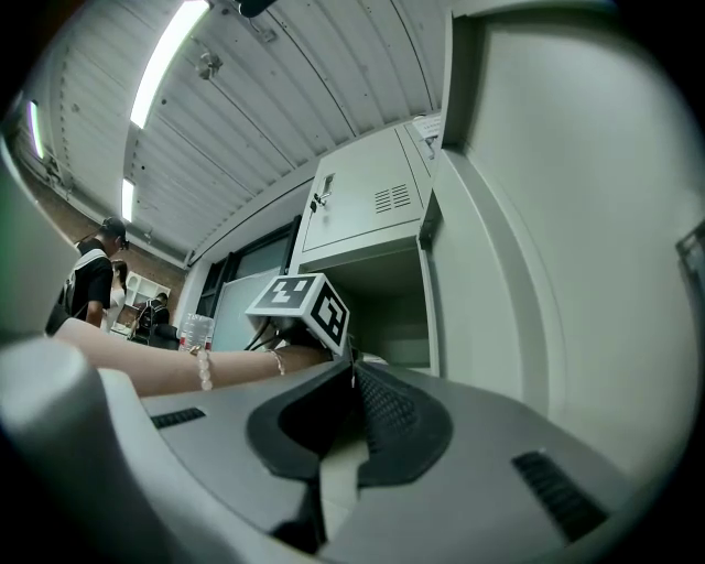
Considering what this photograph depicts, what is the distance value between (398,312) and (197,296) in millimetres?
3616

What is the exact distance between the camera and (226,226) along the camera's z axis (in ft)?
6.98

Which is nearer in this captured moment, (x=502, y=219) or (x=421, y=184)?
(x=502, y=219)

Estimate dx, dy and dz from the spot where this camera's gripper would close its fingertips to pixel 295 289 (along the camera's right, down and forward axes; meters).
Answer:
(-0.049, -0.043, 0.053)

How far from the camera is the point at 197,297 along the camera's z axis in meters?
2.46

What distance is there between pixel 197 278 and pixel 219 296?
1.02 m

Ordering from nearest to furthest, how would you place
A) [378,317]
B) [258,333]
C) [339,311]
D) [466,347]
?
[466,347] < [258,333] < [339,311] < [378,317]

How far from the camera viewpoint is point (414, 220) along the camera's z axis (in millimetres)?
253

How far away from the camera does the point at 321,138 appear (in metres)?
1.26

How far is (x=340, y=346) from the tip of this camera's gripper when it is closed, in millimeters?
57

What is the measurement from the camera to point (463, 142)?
0.10 metres

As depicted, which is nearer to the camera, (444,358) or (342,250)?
(444,358)

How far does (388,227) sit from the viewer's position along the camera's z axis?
273 millimetres

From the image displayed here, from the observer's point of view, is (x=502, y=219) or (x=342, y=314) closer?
(x=502, y=219)

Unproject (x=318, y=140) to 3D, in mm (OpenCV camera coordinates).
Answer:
(-315, -1287, 1275)

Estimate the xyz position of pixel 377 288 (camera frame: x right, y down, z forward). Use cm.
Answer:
(7.4, 2.9, 50.1)

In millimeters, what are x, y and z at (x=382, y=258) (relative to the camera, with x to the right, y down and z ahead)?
(54, -37, 296)

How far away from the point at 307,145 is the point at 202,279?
3082 millimetres

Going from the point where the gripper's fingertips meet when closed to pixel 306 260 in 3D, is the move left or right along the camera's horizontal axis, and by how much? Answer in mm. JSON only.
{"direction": "left", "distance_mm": 88}

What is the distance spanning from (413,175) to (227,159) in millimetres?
2073

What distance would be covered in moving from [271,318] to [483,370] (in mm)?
167

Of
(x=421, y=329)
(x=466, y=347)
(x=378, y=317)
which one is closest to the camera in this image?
(x=466, y=347)

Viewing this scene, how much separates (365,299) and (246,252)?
8.160ft

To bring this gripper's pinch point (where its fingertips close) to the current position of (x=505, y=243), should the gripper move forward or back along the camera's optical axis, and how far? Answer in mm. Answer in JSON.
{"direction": "back", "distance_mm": 39}

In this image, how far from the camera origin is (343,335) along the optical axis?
17.1 centimetres

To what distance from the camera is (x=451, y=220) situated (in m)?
0.12

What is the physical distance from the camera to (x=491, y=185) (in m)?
0.08
